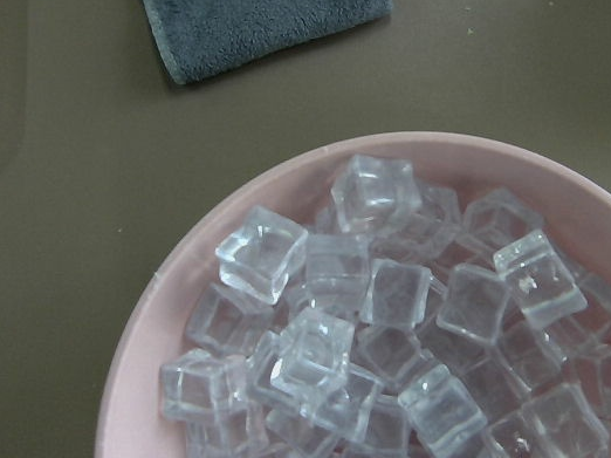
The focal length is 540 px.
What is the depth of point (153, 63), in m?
0.293
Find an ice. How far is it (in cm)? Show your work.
Location: (546, 293)
Edges: (512, 296), (564, 265)
Apparent size = sqrt((564 - 512)^2 + (296 - 265)^2) = 61 px
True size: about 2.1 cm
Depth = focal length * true size / apparent size = 540 * 2.1 / 61 = 18.6 cm
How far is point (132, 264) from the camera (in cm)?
27.6
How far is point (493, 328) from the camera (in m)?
0.199
